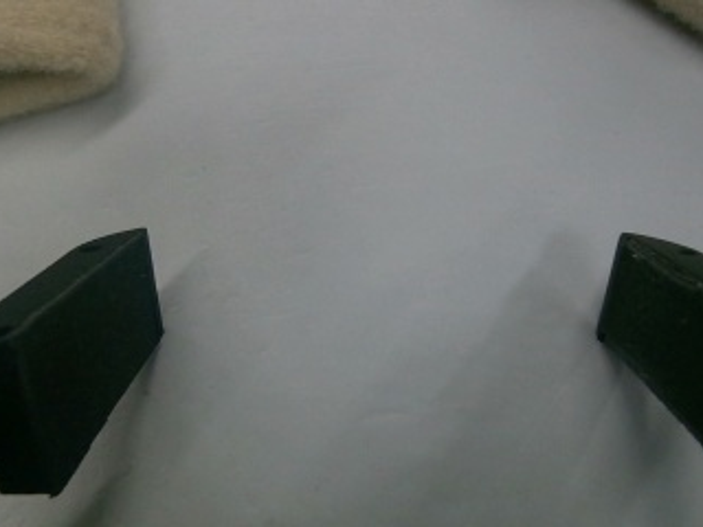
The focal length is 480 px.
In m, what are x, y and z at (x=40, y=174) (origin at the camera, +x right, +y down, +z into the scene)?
(-0.073, -0.021, 0.112)

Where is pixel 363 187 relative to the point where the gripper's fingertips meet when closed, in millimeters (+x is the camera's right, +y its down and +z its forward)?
(-7, -20, 1)

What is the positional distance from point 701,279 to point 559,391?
0.037 m

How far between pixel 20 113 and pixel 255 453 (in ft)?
0.323

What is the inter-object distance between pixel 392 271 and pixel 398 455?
0.123 ft

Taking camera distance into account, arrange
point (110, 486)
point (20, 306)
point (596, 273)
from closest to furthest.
point (20, 306) → point (110, 486) → point (596, 273)

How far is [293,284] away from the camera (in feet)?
0.335

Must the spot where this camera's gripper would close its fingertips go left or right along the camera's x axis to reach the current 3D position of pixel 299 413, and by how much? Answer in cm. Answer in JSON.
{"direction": "left", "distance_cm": 1.9}

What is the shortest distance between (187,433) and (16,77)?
0.294 ft

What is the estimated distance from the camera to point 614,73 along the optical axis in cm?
13.0

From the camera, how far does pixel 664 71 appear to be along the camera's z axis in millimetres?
131

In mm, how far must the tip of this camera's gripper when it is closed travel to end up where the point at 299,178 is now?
31

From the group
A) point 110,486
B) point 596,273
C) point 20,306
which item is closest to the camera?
point 20,306

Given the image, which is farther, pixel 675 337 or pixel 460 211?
pixel 460 211

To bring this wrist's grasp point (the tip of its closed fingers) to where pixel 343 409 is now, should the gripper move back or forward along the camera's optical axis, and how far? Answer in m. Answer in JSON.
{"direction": "back", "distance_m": 0.020}

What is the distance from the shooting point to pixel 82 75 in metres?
0.111

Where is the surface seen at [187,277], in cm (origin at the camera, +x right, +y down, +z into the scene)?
(-3.5, 0.3, 10.2)

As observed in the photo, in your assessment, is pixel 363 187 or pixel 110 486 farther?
pixel 363 187

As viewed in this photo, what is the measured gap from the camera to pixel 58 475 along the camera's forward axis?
0.063 meters

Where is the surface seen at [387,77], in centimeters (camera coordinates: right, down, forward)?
(1.0, -5.0, 12.7)

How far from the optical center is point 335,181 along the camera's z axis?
0.113 meters

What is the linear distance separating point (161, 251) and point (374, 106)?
2.51 inches

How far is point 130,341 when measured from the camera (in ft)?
0.259

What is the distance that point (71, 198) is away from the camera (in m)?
0.109

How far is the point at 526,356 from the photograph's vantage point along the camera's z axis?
0.097 m
